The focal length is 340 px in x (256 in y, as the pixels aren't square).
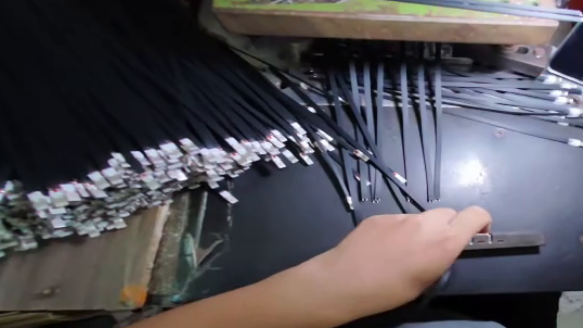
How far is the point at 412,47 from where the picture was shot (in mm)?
355

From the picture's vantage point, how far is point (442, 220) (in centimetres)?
20.1

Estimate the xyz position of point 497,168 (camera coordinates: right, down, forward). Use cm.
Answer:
(20.4, 0.3, 30.4)

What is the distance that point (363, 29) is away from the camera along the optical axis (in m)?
0.283

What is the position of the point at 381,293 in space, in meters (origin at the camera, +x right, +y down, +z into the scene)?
(0.047, 0.097, 0.178)

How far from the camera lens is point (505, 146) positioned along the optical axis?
313 millimetres

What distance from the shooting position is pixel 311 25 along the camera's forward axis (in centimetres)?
29.3

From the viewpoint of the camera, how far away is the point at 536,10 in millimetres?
237

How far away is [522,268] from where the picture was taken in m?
0.253

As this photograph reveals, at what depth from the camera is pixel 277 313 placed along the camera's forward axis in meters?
0.192

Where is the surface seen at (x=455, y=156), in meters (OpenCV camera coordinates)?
(0.164, -0.014, 0.323)

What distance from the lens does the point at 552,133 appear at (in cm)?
30.3
